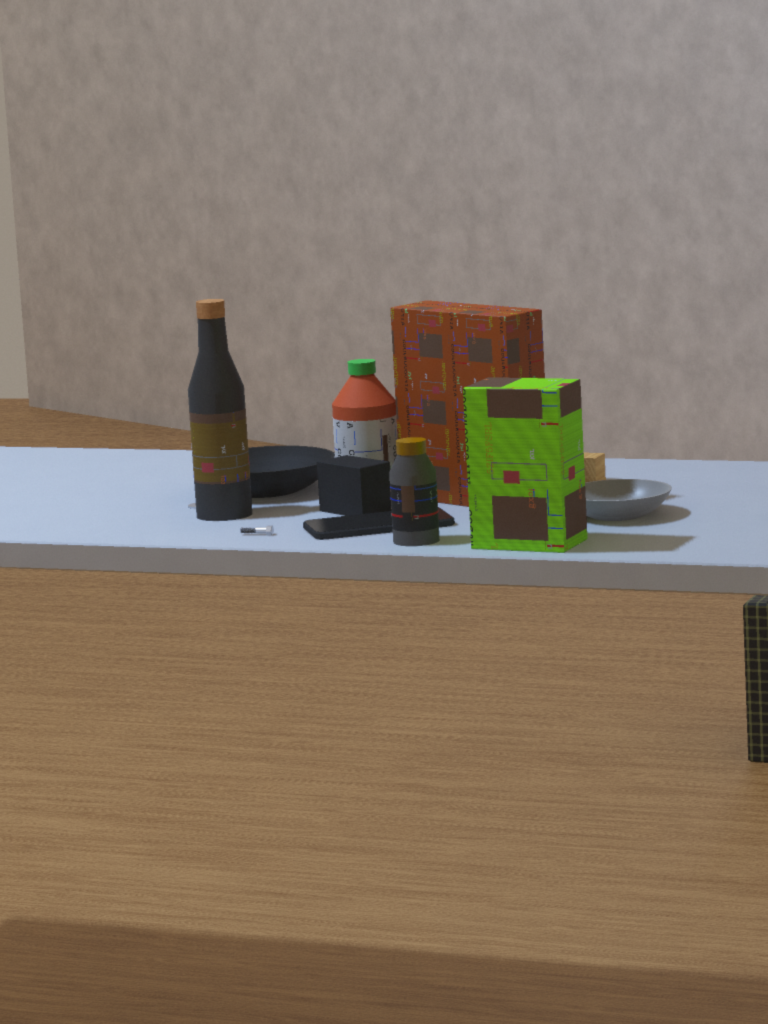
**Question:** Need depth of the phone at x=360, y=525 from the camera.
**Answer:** That's 3.31 m.

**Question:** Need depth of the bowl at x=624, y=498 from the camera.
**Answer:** That's 3.36 m.

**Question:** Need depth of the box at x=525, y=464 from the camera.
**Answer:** That's 3.16 m.

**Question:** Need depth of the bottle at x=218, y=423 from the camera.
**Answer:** That's 3.39 m.

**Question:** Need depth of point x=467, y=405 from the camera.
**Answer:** That's 3.18 m.

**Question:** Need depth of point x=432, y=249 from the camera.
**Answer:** That's 7.27 m.

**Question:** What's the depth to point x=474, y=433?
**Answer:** The depth is 3.18 m.

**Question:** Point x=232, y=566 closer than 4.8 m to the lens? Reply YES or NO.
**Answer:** YES

